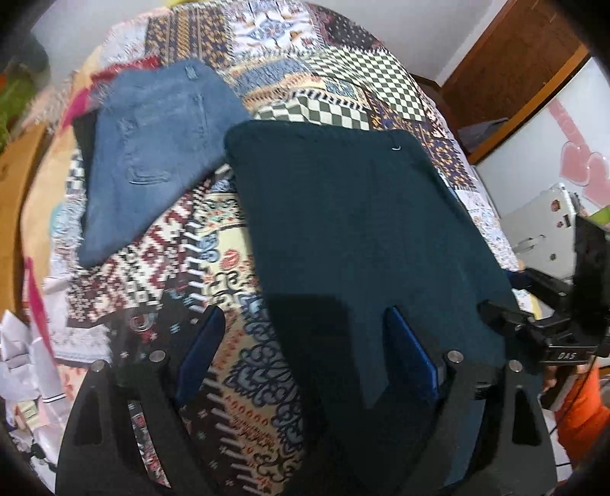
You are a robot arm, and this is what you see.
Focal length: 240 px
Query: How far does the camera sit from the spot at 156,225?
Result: 19.1 centimeters
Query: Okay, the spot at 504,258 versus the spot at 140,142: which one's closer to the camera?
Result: the spot at 140,142
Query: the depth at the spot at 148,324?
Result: 16.1 centimeters
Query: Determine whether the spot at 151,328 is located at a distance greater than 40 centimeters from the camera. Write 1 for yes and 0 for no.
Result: 0
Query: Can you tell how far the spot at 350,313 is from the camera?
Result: 11.6 centimeters
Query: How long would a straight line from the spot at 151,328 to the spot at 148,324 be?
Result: 0.5 centimeters
